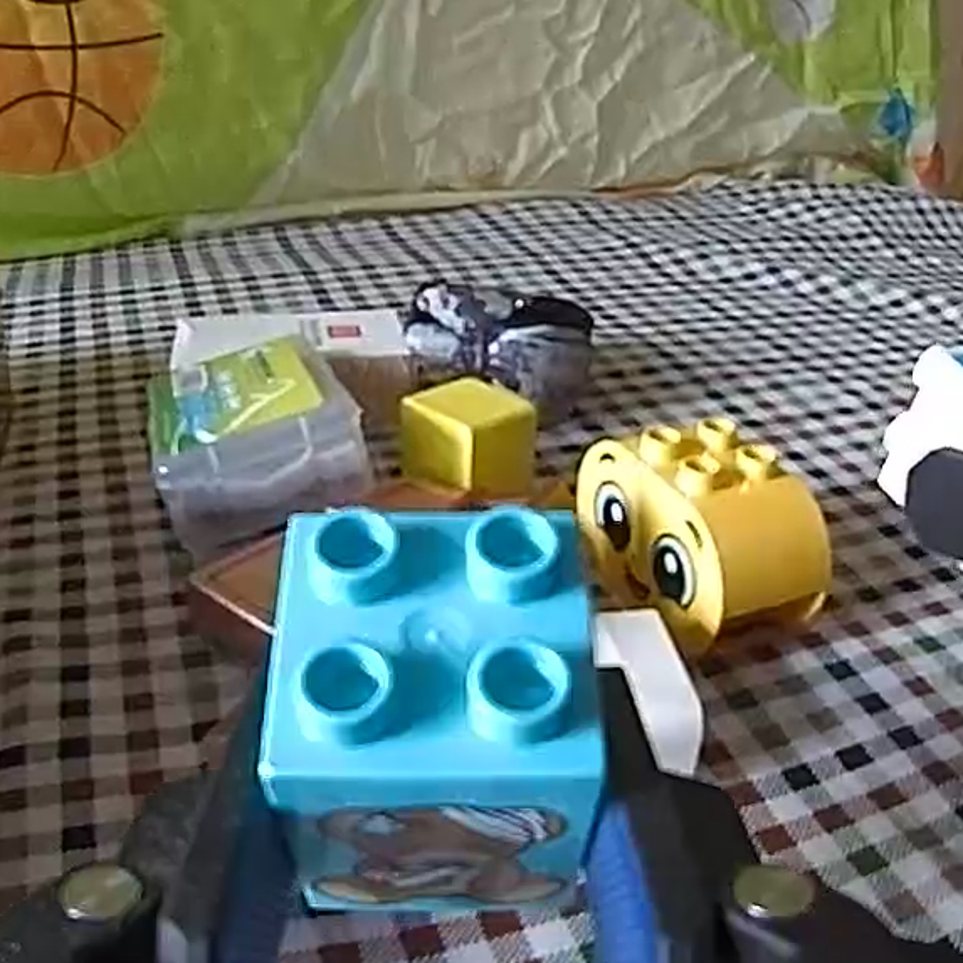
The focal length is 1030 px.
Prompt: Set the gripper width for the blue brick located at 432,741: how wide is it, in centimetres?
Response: Approximately 3.1 centimetres.

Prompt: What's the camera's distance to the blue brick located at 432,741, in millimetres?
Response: It's roughly 89 millimetres from the lens.

